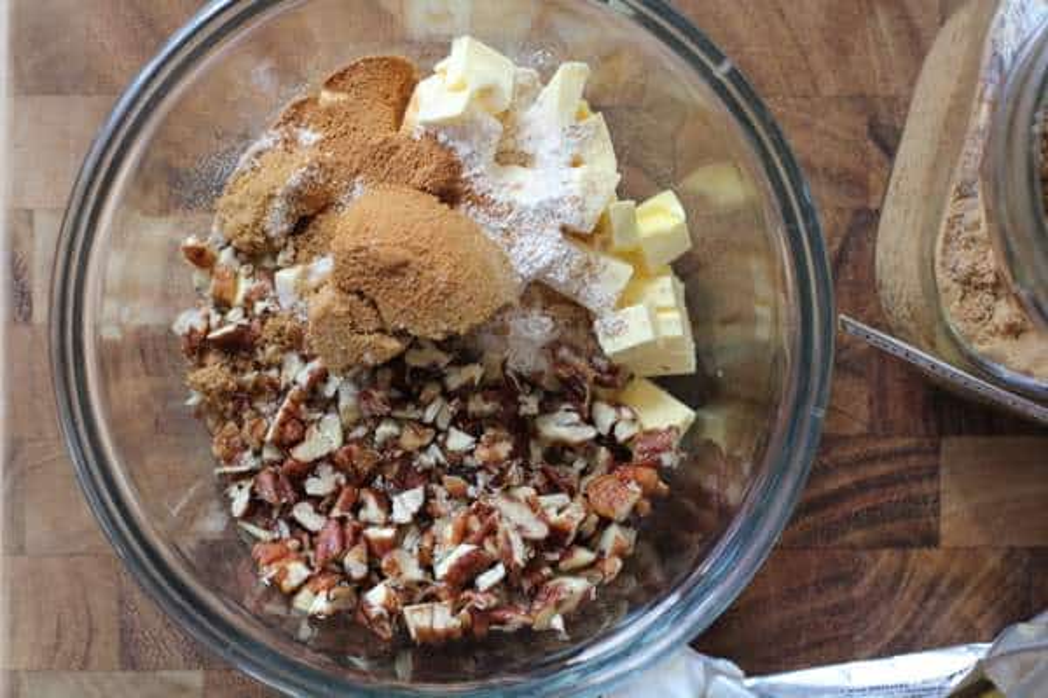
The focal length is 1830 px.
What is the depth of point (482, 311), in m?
0.479
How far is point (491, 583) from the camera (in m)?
0.493
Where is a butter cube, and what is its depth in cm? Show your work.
Location: (662, 229)
Endpoints: (659, 266), (664, 192)
Size in pixels = √((664 - 659)² + (266 - 192)²) = 74 px
Physical size ≈ 2.0 cm
Distance from the camera = focal length × physical size / size in pixels = 1830 × 2.0 / 74 = 49.5 cm
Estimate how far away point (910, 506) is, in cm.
54.1
